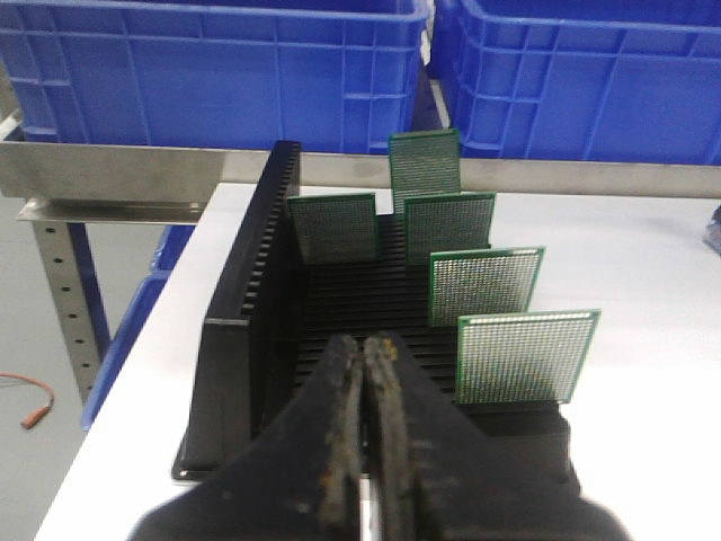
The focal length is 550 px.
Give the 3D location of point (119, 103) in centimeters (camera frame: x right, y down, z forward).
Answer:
(-24.5, -14.4, 56.4)

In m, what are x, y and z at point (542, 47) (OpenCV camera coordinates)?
(0.173, -0.189, 0.532)

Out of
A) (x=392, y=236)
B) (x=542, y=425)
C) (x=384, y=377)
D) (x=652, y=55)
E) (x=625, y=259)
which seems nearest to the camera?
(x=384, y=377)

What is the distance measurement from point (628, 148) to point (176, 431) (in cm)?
53.5

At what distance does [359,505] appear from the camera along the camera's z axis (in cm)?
8.0

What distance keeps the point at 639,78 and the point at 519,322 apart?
0.425 metres

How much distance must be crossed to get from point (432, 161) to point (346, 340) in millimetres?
367

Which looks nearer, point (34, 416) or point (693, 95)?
point (693, 95)

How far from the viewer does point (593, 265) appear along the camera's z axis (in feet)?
1.593

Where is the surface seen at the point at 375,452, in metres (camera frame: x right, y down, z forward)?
(0.002, 0.036, 0.096)

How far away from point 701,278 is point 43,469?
1258 millimetres

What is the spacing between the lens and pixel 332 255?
0.416 meters

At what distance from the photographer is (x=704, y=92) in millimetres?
566

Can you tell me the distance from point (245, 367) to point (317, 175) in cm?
38.0

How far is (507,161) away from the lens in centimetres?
60.0

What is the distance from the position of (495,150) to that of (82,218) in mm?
477

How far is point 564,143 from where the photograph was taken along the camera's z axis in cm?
60.1

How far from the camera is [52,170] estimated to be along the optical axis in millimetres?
600

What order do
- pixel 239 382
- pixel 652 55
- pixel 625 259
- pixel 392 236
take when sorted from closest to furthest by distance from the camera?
pixel 239 382 < pixel 392 236 < pixel 625 259 < pixel 652 55

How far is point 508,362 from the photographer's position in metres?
0.267

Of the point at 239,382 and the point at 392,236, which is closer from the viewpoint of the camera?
the point at 239,382

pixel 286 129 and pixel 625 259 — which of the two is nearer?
pixel 625 259

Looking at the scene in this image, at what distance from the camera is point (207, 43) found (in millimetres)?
525
